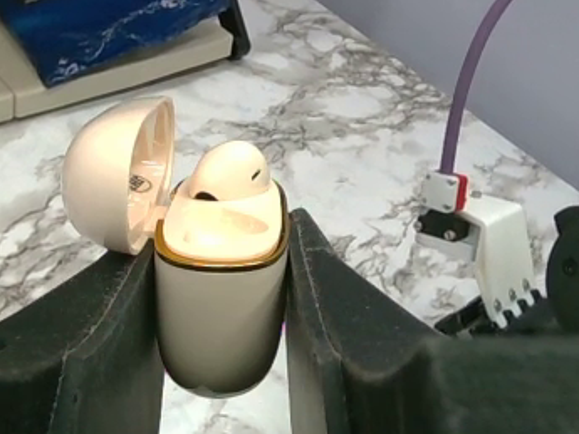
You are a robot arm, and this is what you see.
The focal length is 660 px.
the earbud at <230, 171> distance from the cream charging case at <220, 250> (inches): 1.0
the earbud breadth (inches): 0.6
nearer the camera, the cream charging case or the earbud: cream charging case
